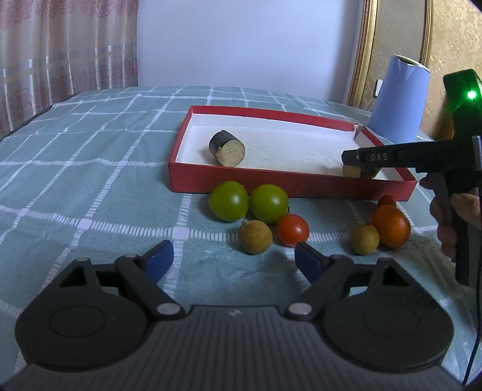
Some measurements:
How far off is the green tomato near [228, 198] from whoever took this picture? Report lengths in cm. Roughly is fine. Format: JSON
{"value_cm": 18}
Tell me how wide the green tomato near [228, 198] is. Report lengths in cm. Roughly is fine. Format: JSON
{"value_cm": 3}
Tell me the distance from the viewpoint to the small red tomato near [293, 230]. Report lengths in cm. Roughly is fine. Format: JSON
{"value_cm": 17}
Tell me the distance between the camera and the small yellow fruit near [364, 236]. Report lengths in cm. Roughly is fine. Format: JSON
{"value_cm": 16}
